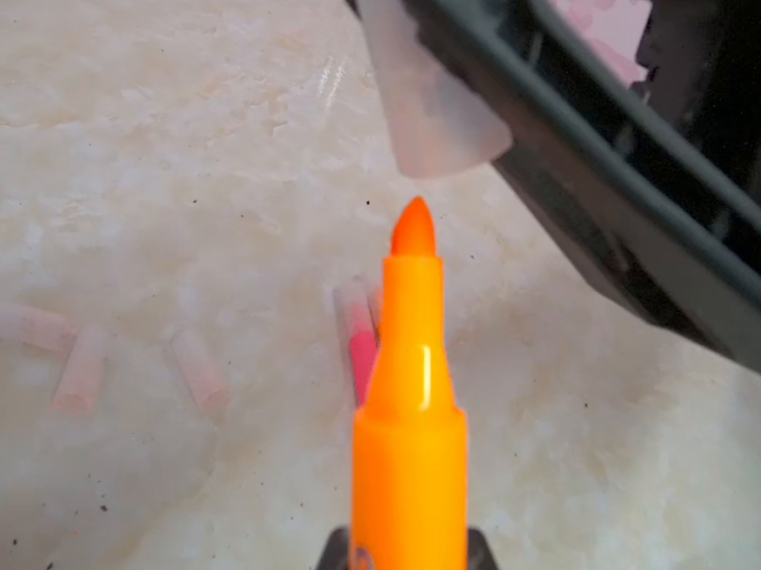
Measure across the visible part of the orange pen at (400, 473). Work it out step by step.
Real size ≈ 1.4 cm
Edges: (353, 473), (467, 475)
Apparent size = √((467 − 353)² + (475 − 473)²) = 114 px
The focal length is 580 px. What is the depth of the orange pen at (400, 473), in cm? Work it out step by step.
Depth = focal length × real size ÷ apparent size = 580 × 1.4 ÷ 114 = 7.1 cm
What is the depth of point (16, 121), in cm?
35.8
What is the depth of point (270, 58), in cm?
52.7
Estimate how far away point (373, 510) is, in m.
0.070
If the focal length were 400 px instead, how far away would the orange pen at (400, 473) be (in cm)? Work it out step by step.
Depth = focal length × real size ÷ apparent size = 400 × 1.4 ÷ 114 = 4.9 cm
